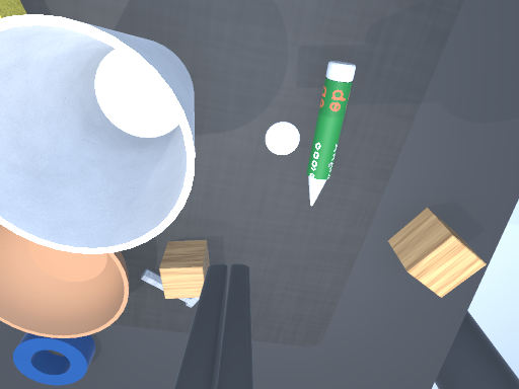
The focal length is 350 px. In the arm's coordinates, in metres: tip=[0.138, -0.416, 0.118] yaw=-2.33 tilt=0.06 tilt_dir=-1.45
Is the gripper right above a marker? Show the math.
Marker: at (328, 125)
Where the gripper would land: (236, 138)
Gap right in the picture ≈ 0.058 m
Gap up in the picture ≈ 0.013 m
Picture right, in the arm's axes = (cos(yaw), sin(yaw)) = (cos(-2.33), sin(-2.33)) = (-0.688, -0.725)
Picture up, in the arm's axes = (-sin(yaw), cos(yaw)) = (0.725, -0.688)
Move = gap right × picture right + gap up × picture up = 0.058 × (-0.688, -0.725) + 0.013 × (0.725, -0.688) = (-0.030, -0.051) m
Target = tip + move = (0.138, -0.416) + (-0.030, -0.051) = (0.108, -0.467) m
Length of the move = √((-0.030)² + (-0.051)²) = 0.059 m
Lined up (within 0.02 m)? 0.059 ≥ 0.02, so no
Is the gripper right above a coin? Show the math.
Coin: at (282, 138)
Where the gripper would land: (236, 138)
Gap right in the picture ≈ 0.030 m
Gap up in the picture ≈ 0.000 m
Picture right, in the arm's axes = (cos(yaw), sin(yaw)) = (cos(-2.33), sin(-2.33)) = (-0.688, -0.725)
Picture up, in the arm's axes = (-sin(yaw), cos(yaw)) = (0.725, -0.688)
Move = gap right × picture right + gap up × picture up = 0.030 × (-0.688, -0.725) + 0.000 × (0.725, -0.688) = (-0.021, -0.022) m
Target = tip + move = (0.138, -0.416) + (-0.021, -0.022) = (0.117, -0.438) m
Length of the move = √((-0.021)² + (-0.022)²) = 0.030 m
Lined up (within 0.02 m)? 0.030 ≥ 0.02, so no
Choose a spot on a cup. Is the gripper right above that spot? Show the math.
Cup: at (91, 135)
Where the gripper would land: (236, 138)
Gap right in the picture ≈ -0.081 m
Gap up in the picture ≈ 0.013 m
Picture right, in the arm's axes = (cos(yaw), sin(yaw)) = (cos(-2.33), sin(-2.33)) = (-0.688, -0.725)
Picture up, in the arm's axes = (-sin(yaw), cos(yaw)) = (0.725, -0.688)
Move = gap right × picture right + gap up × picture up = -0.081 × (-0.688, -0.725) + 0.013 × (0.725, -0.688) = (0.065, 0.050) m
Target = tip + move = (0.138, -0.416) + (0.065, 0.050) = (0.203, -0.366) m
Length of the move = √(0.065² + 0.050²) = 0.082 m
Lined up (within 0.02 m)? 0.082 ≥ 0.02, so no
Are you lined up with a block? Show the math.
Block: at (184, 268)
Where the gripper would land: (236, 138)
Gap right in the picture ≈ -0.037 m
Gap up in the picture ≈ -0.082 m
Picture right, in the arm's axes = (cos(yaw), sin(yaw)) = (cos(-2.33), sin(-2.33)) = (-0.688, -0.725)
Picture up, in the arm's axes = (-sin(yaw), cos(yaw)) = (0.725, -0.688)
Move = gap right × picture right + gap up × picture up = -0.037 × (-0.688, -0.725) + (-0.082) × (0.725, -0.688) = (-0.034, 0.083) m
Target = tip + move = (0.138, -0.416) + (-0.034, 0.083) = (0.104, -0.333) m
Length of the move = √((-0.034)² + 0.083²) = 0.090 m
Lined up (within 0.02 m)? 0.090 ≥ 0.02, so no
